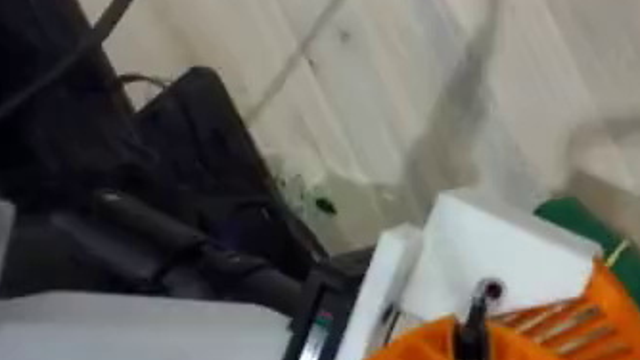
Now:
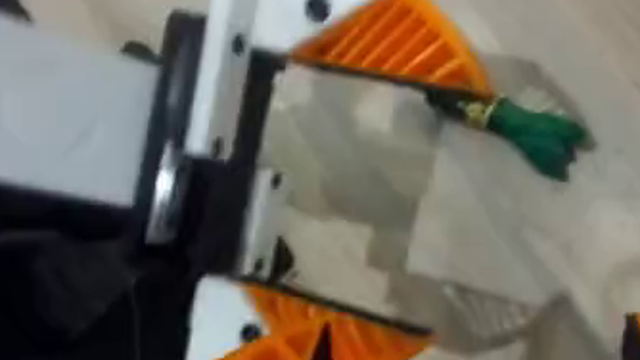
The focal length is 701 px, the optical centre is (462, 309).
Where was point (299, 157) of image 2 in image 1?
[379, 238]
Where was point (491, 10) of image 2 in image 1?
[629, 137]
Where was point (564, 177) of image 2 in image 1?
out of view
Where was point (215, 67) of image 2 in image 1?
[358, 357]
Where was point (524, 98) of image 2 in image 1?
out of view
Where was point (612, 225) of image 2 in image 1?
out of view
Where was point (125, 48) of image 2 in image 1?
[188, 69]
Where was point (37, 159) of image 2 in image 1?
out of view
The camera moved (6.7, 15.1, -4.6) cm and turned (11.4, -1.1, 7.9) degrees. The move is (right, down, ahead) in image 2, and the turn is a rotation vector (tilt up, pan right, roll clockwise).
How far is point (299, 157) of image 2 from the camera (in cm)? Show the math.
Match in image 1: (379, 238)
Lens distortion: small
Corrected for the turn = (379, 238) rotated by (-11.4, 1.1, -7.9) degrees = (393, 389)
Disparity in y = 389 − 157 = 232 px
Pixels from centre = 389 − 309 = 80 px
Depth = (focal length × move down − pixels from centre × move ahead) / disparity = (701 × 15.1 − 80 × (-4.6)) / 232 = (10585.1 − (-368)) / 232 = 10953.1 / 232 = 47.2 cm
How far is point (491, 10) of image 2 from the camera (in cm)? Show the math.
Match in image 1: (629, 137)
Lens distortion: small
Corrected for the turn = (629, 137) rotated by (-11.4, 1.1, -7.9) degrees = (623, 257)
Disparity in y = 257 − 10 = 247 px
Pixels from centre = 257 − 309 = -52 px
Depth = (focal length × move down − pixels from centre × move ahead) / disparity = (701 × 15.1 − (-52) × (-4.6)) / 247 = (10585.1 − 239.2) / 247 = 10345.9 / 247 = 41.9 cm
